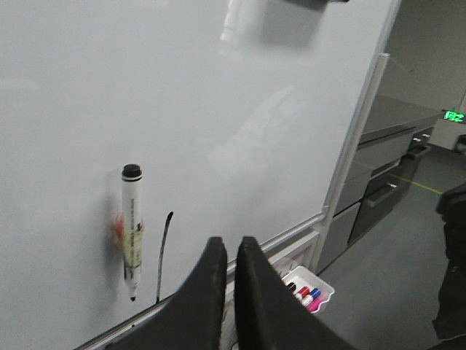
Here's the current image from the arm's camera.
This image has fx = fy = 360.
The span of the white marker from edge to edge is 0.6 inches.
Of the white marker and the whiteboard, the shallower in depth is the white marker.
